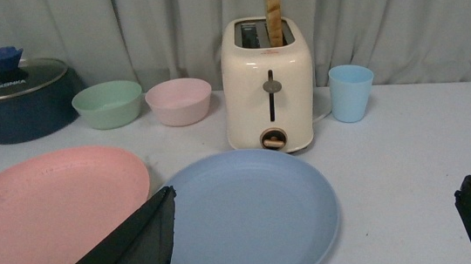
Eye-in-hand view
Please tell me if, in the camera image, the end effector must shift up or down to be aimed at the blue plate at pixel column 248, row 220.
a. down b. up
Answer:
a
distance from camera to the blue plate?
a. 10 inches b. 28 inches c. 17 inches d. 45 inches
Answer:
c
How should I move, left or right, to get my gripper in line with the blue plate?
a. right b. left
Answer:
b
